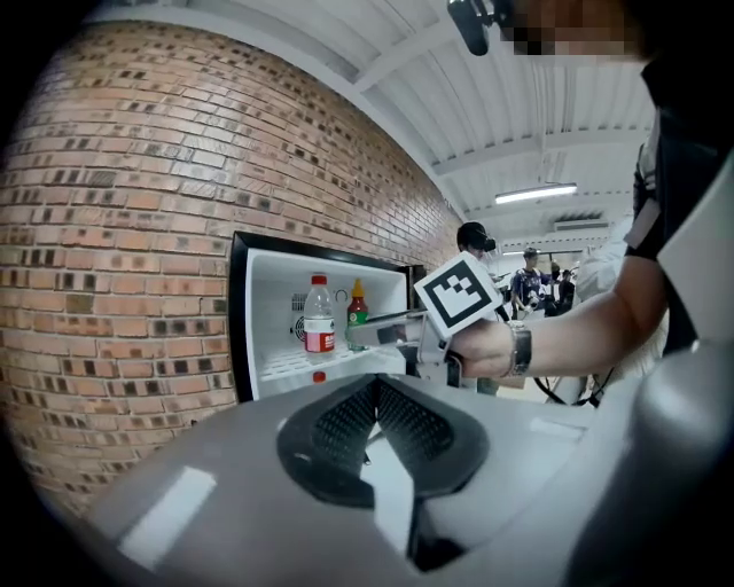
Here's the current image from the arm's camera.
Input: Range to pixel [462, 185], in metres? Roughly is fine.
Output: About 2.28 m
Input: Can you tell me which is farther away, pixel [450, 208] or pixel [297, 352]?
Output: Pixel [450, 208]
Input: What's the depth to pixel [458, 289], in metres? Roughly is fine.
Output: About 0.16 m
